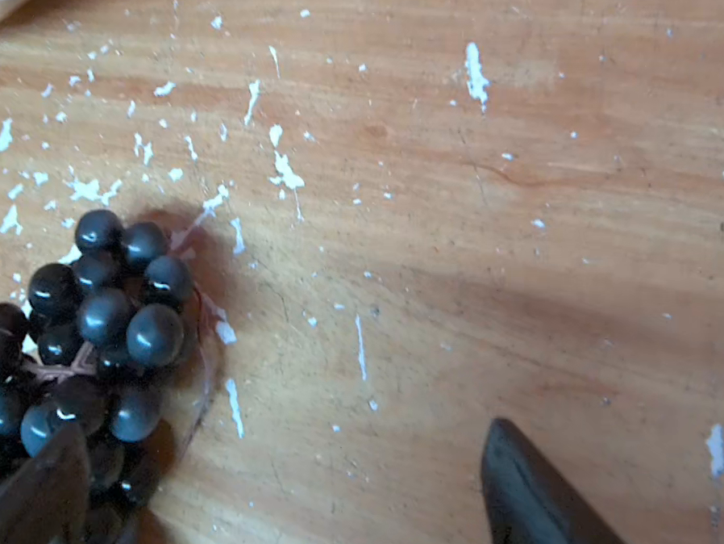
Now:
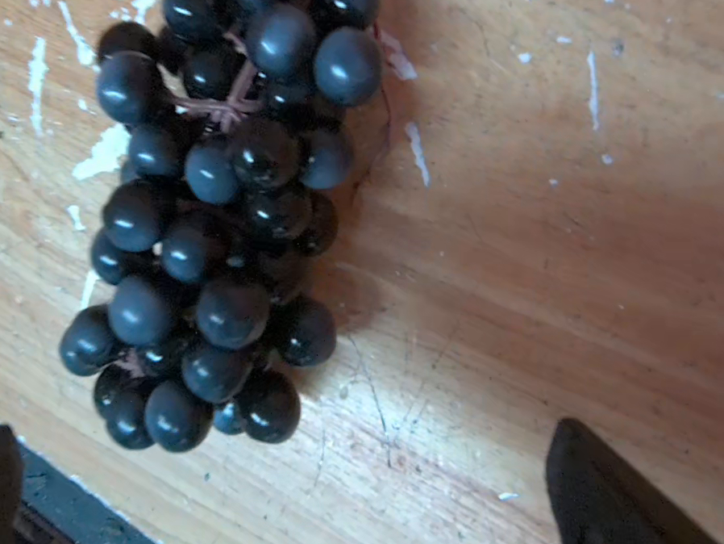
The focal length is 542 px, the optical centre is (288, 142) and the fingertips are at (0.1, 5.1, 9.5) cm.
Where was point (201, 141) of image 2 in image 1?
[39, 402]
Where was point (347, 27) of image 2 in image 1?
[155, 303]
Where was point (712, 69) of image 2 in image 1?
[439, 325]
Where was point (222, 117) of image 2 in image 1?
[63, 380]
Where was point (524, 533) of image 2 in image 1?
out of view
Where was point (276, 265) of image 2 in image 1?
[89, 519]
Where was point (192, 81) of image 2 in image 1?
[45, 350]
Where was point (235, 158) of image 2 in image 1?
[51, 414]
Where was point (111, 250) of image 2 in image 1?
out of view
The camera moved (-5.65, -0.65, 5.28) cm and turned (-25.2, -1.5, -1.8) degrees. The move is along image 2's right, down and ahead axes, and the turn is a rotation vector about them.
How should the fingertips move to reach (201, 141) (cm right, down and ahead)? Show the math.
Same point in image 1: (39, 402)
Lens distortion: small
Corrected for the turn = (39, 402) rotated by (25.2, 1.5, 1.8) degrees = (75, 138)
Disparity in x = 75 - 201 = -126 px
Pixels from centre = 75 - 288 = -213 px
Depth = (focal length * move right - pixels from centre * move ahead) / disparity = (542 * (-5.65) - (-213) * 5.28) / (-126) = (-3062.3 - (-1124.64)) / (-126) = -1937.66 / (-126) = 15.4 cm
Right of the camera = (x - centre x) * depth / focal length = (201 - 288) * 15.4 / 542 = -2.5 cm
Down from the camera = (y - centre y) * depth / focal length = (141 - 142) * 15.4 / 542 = 0.0 cm
From the fingertips = (right, down, depth) - fingertips = (-2.5, 0.0, 15.4) - (0.1, 5.1, 9.5) = (-2.6, -5.1, 5.9) cm
Between the fingers? no
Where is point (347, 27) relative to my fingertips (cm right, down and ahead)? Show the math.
Same point in image 1: (155, 303)
Lens distortion: small
Corrected for the turn = (155, 303) rotated by (25.2, 1.5, 1.8) degrees = (173, 55)
Disparity in x = 173 - 347 = -174 px
Pixels from centre = 173 - 288 = -115 px
Depth = (focal length * move right - pixels from centre * move ahead) / disparity = (542 * (-5.65) - (-115) * 5.28) / (-174) = (-3062.3 - (-607.2)) / (-174) = -2455.1 / (-174) = 14.1 cm
Right of the camera ~ 1.5 cm
Down from the camera ~ -2.8 cm
From the fingertips = (right, down, depth) - fingertips = (1.5, -2.8, 14.1) - (0.1, 5.1, 9.5) = (1.4, -7.9, 4.6) cm
Between the fingers? no
